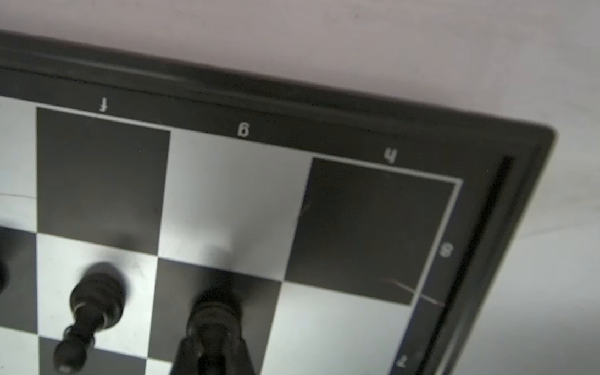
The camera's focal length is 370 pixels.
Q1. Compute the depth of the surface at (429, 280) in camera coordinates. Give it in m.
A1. 0.113 meters

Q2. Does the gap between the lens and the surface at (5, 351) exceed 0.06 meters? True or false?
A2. True

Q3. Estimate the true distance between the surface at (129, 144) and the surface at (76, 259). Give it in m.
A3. 0.038 meters

